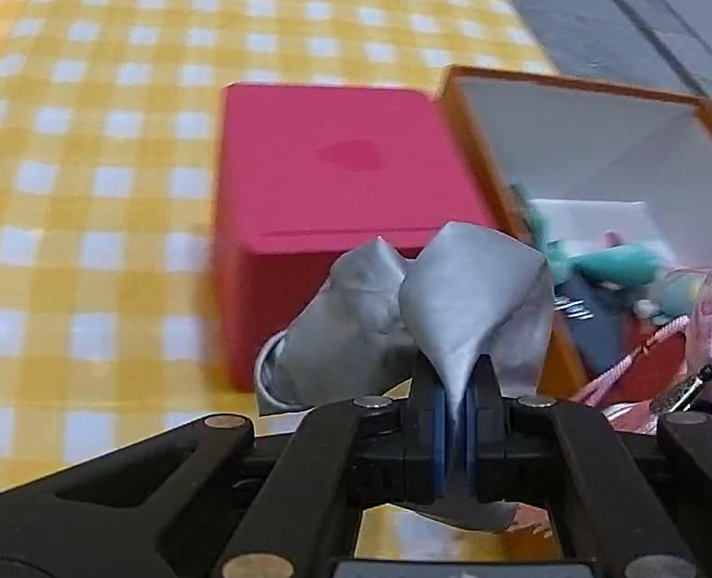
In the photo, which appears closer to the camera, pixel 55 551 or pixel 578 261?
pixel 55 551

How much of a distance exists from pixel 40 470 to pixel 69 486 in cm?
26.6

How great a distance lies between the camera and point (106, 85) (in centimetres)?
49.0

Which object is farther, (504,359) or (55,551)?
(504,359)

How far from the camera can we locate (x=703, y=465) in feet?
0.25

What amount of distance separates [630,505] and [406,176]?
259 millimetres

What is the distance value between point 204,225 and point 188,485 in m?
0.36

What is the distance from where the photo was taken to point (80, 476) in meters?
0.08

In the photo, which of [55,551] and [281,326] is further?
[281,326]

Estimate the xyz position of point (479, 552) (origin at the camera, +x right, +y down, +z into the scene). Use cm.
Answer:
(5.6, 13.0, 31.5)

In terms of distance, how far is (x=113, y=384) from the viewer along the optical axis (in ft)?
1.13

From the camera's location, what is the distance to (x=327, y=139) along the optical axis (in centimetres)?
32.2

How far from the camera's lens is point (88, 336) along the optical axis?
358mm

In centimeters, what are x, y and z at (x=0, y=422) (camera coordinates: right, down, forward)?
(-18.4, 7.2, 31.5)

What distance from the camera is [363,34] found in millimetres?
601

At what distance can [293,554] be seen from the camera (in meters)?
0.07

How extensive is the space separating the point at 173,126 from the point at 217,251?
0.16 meters
